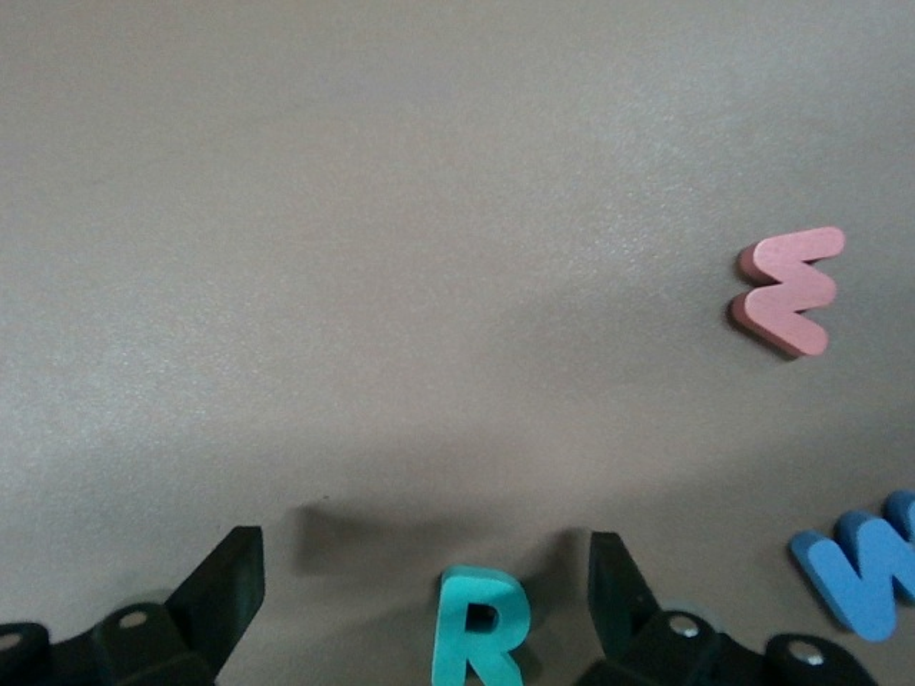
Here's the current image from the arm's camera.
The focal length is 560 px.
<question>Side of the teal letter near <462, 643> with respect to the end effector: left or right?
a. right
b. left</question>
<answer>a</answer>
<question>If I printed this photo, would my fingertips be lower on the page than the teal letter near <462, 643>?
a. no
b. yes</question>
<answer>a</answer>
